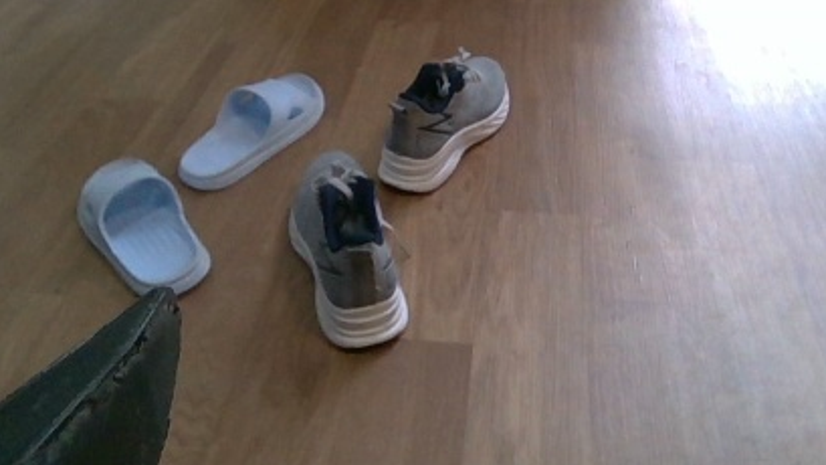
| distance camera to the slipper seen at x=267, y=116 | 100.6 cm. |
| max dimension of the slipper seen at x=267, y=116 | 21.0 cm. |
| the sneaker seen at x=455, y=106 depth value | 94.9 cm. |
| real distance the slipper seen at x=267, y=116 to the sneaker seen at x=455, y=106 | 24.1 cm. |
